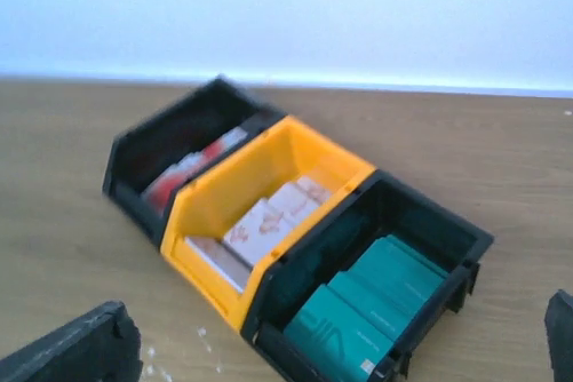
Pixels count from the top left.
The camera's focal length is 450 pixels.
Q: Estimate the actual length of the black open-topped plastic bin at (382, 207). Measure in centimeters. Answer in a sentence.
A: Taking its longest dimension, the black open-topped plastic bin at (382, 207) measures about 18.2 cm.
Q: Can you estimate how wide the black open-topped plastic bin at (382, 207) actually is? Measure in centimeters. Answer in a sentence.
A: A grasp on the black open-topped plastic bin at (382, 207) requires a jaw opening of about 11.9 cm.
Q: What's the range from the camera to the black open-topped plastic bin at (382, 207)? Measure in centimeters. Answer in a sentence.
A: The range from the camera to the black open-topped plastic bin at (382, 207) is 42.1 cm.
